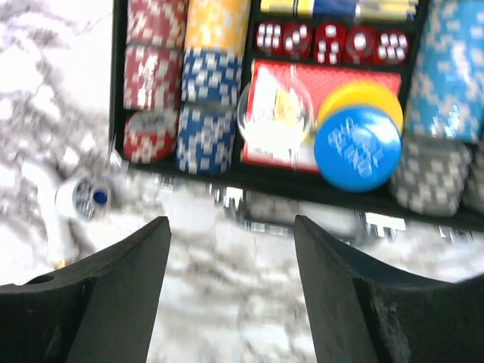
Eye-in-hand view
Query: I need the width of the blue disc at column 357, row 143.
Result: Just about 1.9 inches.
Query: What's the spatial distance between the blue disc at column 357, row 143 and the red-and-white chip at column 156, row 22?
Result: Looks like 5.8 inches.
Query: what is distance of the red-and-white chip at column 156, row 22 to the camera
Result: Roughly 7.4 inches from the viewpoint.
